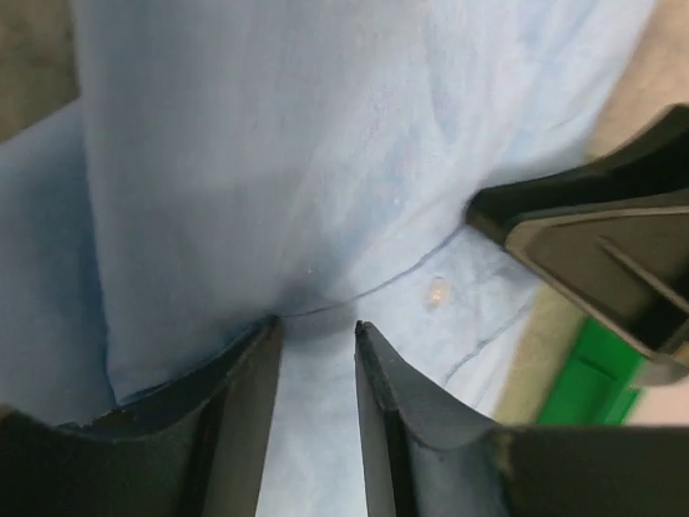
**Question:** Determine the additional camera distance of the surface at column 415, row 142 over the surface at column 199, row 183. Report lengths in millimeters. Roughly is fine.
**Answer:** 48 mm

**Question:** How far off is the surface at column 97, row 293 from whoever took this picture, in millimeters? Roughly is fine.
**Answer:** 108 mm

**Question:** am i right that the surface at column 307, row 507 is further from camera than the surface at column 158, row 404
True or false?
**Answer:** True

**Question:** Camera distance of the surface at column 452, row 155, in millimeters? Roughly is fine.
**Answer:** 179 mm

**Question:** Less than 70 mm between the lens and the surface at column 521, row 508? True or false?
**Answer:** True

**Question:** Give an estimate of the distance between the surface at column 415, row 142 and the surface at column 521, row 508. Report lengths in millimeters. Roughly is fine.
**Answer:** 144 mm

